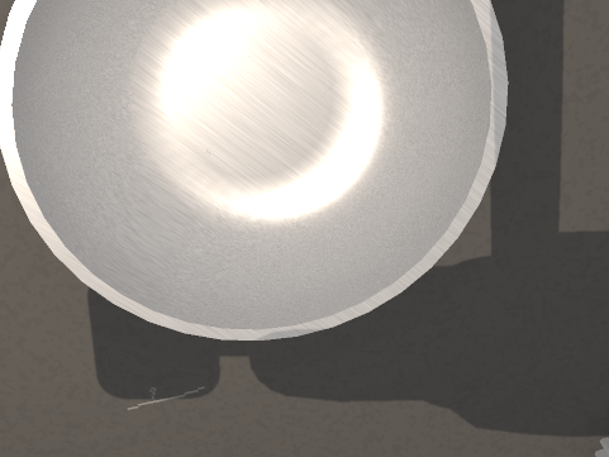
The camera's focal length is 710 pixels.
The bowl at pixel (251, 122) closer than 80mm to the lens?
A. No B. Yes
A. No
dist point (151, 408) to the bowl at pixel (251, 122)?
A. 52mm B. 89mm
B. 89mm
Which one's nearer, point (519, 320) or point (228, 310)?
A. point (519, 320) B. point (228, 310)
B. point (228, 310)
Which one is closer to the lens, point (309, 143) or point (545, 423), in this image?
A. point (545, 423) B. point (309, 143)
B. point (309, 143)
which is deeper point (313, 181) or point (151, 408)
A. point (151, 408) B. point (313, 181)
A. point (151, 408)
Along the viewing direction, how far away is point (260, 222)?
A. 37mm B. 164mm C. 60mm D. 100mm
B. 164mm
